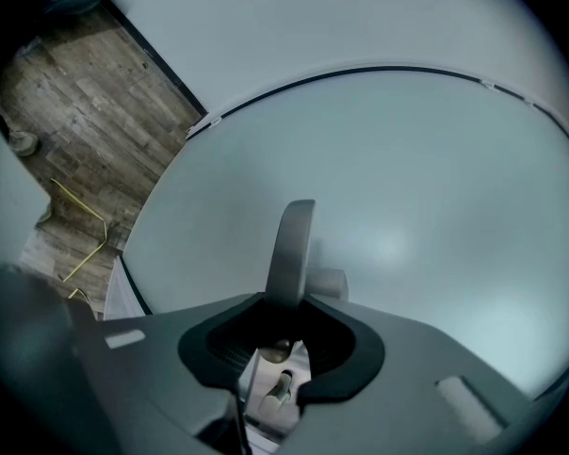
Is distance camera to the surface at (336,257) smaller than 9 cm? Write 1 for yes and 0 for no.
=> 0
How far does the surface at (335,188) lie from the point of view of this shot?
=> I'd estimate 18.1 cm.
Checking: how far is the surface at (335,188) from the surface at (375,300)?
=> Around 14.0 cm.
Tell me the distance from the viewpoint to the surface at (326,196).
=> That's 18.2 cm.
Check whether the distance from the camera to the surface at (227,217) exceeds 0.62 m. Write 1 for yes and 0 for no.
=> 0
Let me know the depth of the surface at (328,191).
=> Maybe 18.3 cm.
